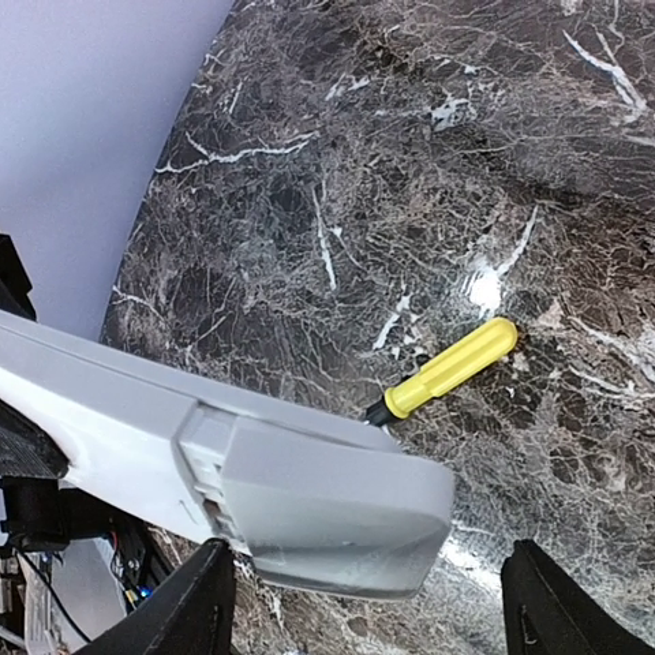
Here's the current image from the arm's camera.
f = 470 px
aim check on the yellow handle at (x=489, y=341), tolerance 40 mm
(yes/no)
no
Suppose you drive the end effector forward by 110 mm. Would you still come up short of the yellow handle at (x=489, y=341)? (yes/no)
yes
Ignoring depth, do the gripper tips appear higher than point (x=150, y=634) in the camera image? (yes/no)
yes
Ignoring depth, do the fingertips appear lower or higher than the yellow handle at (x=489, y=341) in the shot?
lower
